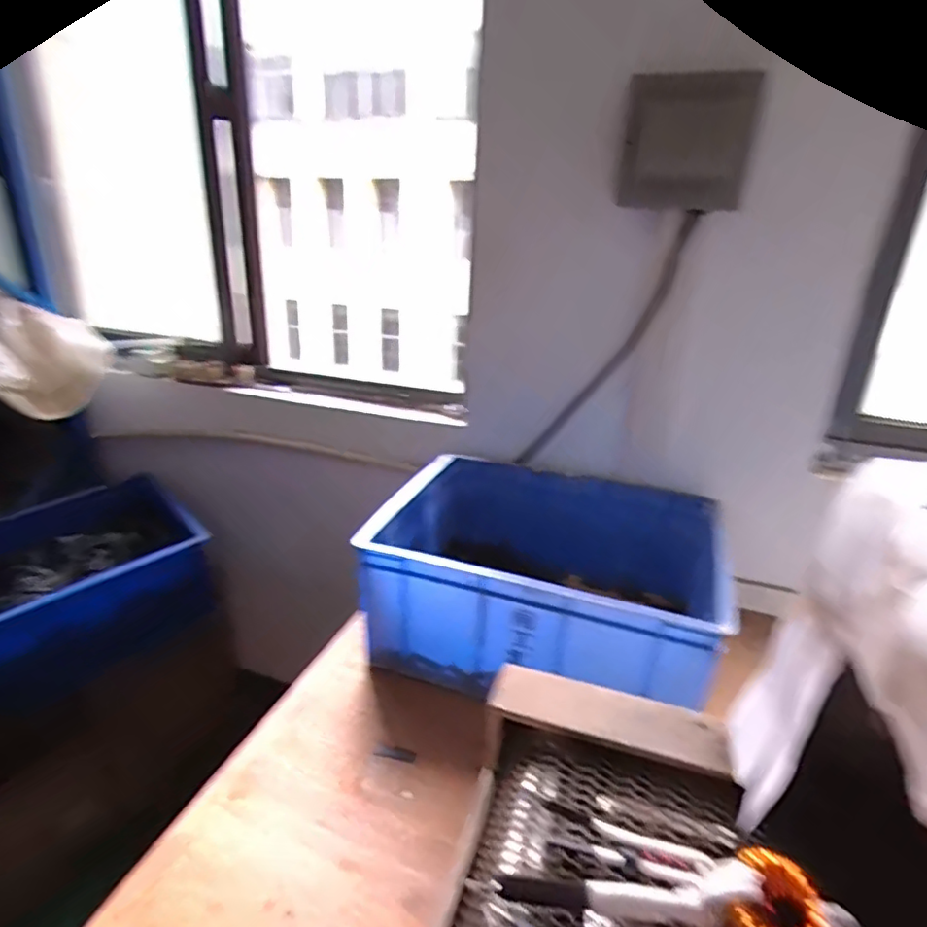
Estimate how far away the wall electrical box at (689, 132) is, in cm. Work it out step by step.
Edges: (622, 141), (754, 140)
Physical span ≈ 20.1 cm
Span in pixels = √((754 - 622)² + (141 - 140)²) = 132 px
Focal length ≈ 590 px
Depth = focal length × physical span / span in pixels = 590 × 20.1 / 132 = 89.8 cm
